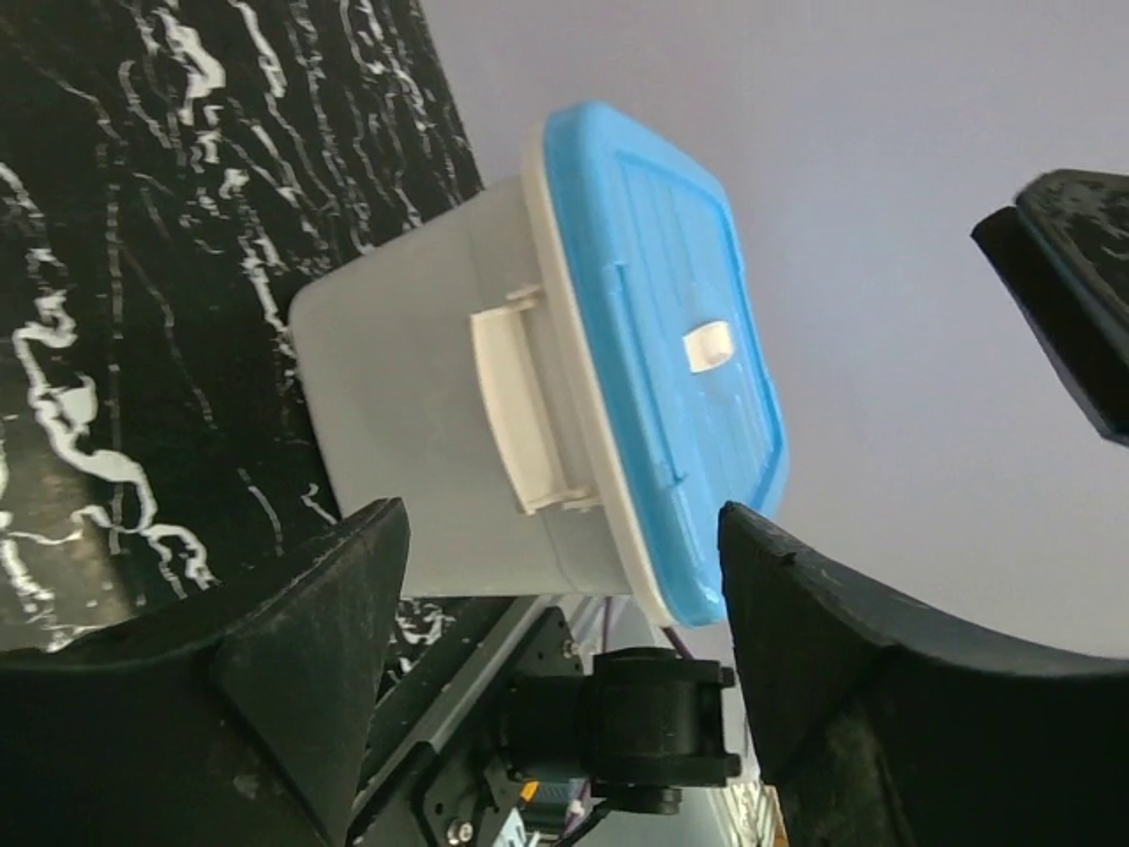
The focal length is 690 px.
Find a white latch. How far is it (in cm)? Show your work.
Pixel: (711, 348)
Opposite edges: (704, 325), (715, 368)
Apparent size = √((715 - 704)² + (368 - 325)²) = 44 px
True size ≈ 2.6 cm
Depth = focal length × true size / apparent size = 690 × 2.6 / 44 = 40.8 cm
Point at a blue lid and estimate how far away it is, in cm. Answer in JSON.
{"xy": [692, 269], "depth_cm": 42.2}
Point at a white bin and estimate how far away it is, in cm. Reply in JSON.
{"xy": [468, 397], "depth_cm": 31.1}
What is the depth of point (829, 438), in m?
0.626
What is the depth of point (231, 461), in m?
0.324
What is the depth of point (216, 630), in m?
0.079
